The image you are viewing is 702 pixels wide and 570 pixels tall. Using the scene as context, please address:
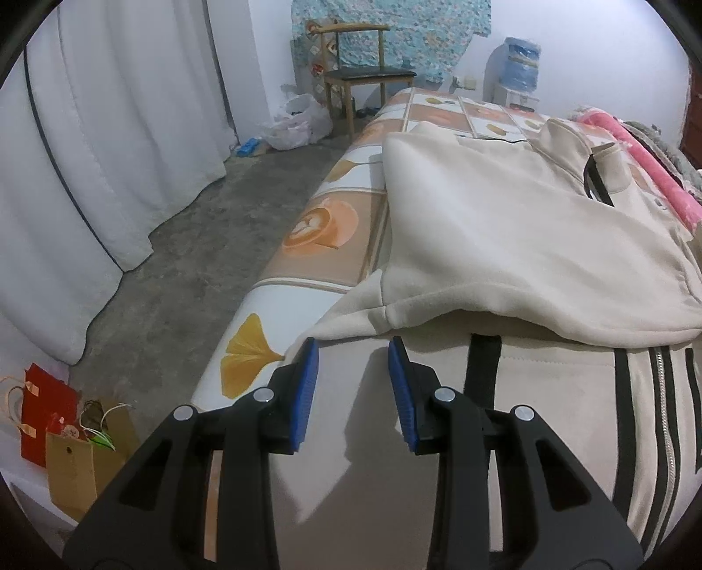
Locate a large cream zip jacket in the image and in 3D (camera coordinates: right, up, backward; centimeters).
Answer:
(505,219), at (10.6, 4.2, -16.5)

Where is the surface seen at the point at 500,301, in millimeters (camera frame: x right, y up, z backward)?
(73, -10, -121)

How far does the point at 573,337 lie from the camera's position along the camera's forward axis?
0.365 ft

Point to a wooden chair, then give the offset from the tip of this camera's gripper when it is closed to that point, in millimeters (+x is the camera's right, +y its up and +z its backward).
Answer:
(360, 75), offset (33, 1043, -923)

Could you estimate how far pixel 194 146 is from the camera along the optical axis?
106.6cm

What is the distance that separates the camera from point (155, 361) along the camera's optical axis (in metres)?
0.650

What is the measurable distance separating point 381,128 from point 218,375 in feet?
1.071

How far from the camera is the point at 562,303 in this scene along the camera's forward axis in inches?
4.65

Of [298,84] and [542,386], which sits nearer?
[542,386]

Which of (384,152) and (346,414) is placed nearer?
(346,414)

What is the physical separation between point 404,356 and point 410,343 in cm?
2.7

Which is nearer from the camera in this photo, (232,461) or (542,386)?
(232,461)

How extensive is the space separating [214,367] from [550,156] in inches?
14.66

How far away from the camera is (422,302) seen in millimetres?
128

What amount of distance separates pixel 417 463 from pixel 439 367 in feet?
0.154

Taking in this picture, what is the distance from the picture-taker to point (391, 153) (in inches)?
8.43

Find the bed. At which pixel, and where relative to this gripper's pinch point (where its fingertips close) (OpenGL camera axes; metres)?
(325, 228), offset (-0.020, 0.071, -0.059)

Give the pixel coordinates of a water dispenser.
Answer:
[518,66]

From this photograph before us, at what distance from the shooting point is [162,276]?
871 millimetres

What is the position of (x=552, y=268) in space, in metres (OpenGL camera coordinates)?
(0.125, 0.007, -0.136)

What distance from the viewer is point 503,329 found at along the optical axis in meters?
0.124
